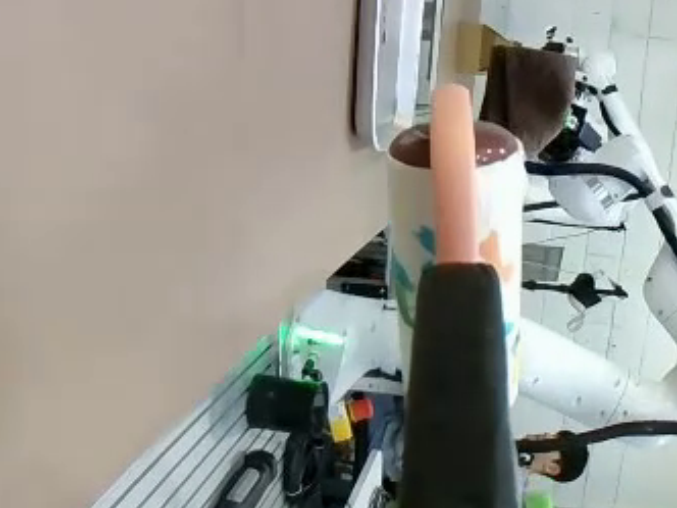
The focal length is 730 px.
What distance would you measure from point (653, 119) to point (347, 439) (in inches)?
122.79

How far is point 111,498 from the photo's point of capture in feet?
2.16

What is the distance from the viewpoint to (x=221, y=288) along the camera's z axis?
0.55 meters

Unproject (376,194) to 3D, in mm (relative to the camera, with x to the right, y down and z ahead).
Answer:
(52, -84, 1042)

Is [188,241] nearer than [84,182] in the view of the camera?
No

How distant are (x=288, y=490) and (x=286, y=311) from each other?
57.5cm

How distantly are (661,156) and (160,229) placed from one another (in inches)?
149.46

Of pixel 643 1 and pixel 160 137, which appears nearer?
pixel 160 137

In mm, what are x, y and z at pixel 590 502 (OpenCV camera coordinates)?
(1570, 1561, 4247)

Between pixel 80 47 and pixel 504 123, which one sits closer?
pixel 80 47

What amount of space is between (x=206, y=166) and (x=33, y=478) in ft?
0.81

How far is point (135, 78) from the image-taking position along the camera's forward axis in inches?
15.68

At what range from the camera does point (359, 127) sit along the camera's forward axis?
2.863 ft

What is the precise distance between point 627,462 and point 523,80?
383.7cm

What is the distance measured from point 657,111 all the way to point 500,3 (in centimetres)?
104.0

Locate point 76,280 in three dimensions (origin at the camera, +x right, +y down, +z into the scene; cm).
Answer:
(-13.4, 1.0, 36.2)

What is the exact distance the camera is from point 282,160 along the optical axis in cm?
65.1

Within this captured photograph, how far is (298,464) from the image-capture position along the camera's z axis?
1.16 metres

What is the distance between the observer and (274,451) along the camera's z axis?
43.51 inches

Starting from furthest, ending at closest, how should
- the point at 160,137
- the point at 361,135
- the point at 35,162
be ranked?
the point at 361,135, the point at 160,137, the point at 35,162

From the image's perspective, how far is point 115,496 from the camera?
66.4cm

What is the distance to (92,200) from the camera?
1.214 feet

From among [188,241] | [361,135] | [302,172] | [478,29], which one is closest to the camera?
[188,241]
